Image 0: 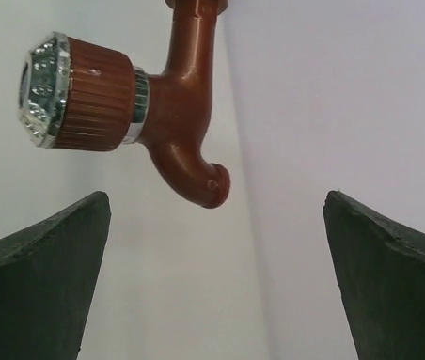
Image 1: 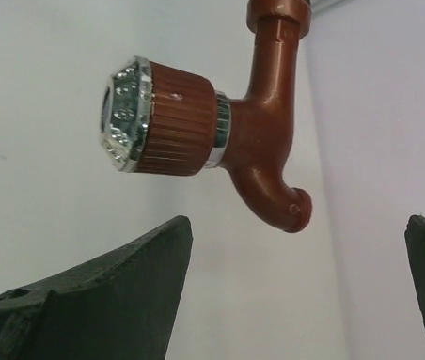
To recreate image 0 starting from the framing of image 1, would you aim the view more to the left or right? Right.
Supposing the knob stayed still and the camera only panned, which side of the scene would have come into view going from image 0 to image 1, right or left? Left.
